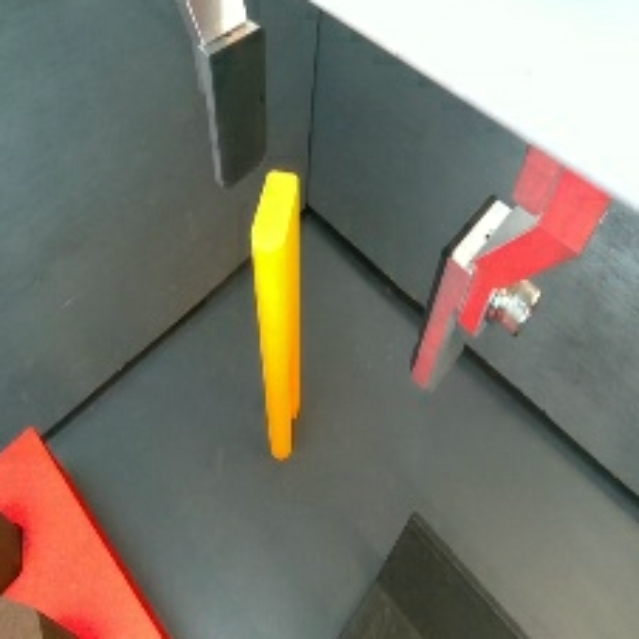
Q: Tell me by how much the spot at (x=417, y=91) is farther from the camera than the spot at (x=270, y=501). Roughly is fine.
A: 8 centimeters.
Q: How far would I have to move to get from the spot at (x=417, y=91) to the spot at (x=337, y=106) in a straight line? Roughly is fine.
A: 7 centimeters.
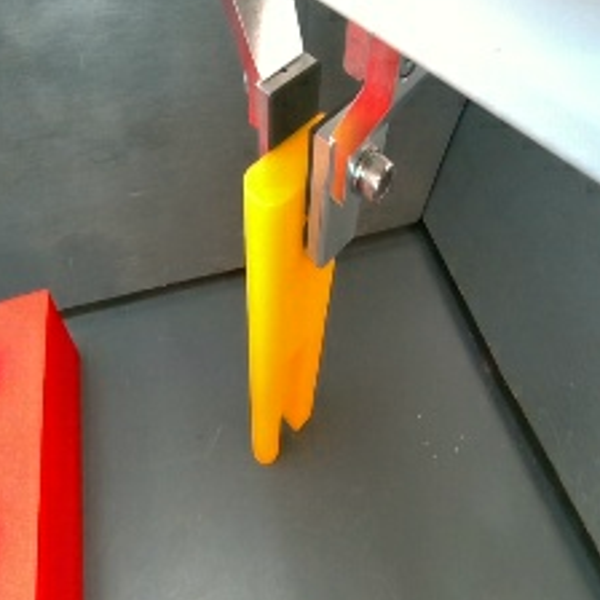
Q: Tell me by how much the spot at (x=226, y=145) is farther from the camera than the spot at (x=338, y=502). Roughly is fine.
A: 6 centimeters.
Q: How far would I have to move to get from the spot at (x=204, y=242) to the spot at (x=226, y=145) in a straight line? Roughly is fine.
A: 5 centimeters.
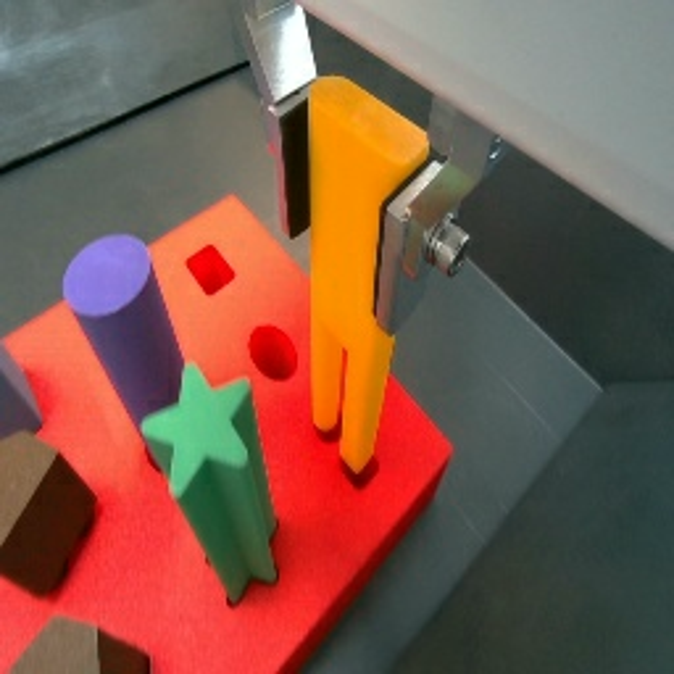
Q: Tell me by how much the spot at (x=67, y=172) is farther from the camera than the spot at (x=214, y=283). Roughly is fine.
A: 10 centimeters.
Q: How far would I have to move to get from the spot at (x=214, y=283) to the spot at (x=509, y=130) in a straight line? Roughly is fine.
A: 29 centimeters.
